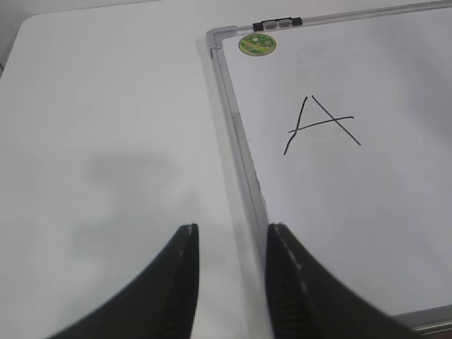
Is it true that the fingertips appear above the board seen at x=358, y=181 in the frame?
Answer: No.
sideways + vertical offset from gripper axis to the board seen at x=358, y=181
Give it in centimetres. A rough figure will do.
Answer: It's 13 cm to the right and 8 cm down in the gripper's frame.
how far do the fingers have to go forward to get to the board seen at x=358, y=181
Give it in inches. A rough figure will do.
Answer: That'd be 9 in.
